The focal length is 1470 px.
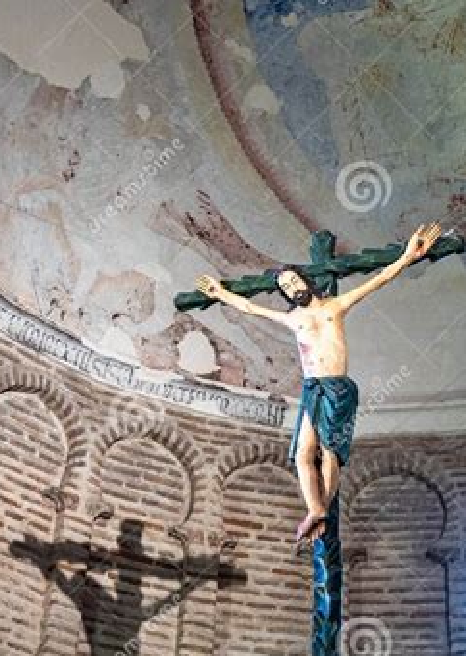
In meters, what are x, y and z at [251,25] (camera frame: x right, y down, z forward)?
(0.17, -2.81, 13.68)

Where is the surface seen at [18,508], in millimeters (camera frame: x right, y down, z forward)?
(-1722, 1452, 11851)

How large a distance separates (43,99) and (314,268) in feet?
13.6

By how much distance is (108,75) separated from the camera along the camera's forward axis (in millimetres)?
12968

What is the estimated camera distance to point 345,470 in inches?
521

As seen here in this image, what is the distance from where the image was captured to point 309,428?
28.1ft

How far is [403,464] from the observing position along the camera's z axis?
1321 centimetres

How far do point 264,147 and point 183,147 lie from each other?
837 mm

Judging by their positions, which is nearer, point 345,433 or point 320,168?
point 345,433

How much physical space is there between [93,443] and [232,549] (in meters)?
1.51

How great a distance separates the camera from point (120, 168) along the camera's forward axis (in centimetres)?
1317

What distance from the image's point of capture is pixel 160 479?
1268 centimetres

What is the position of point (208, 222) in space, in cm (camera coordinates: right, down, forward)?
(-22, -98, 1368)

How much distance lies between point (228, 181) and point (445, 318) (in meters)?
2.43

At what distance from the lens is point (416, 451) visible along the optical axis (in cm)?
1327

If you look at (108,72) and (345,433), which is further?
(108,72)

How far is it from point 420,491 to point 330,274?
431 centimetres

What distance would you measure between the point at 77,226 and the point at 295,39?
2.81m

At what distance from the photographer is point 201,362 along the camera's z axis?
43.8 feet

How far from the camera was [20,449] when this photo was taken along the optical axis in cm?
1204
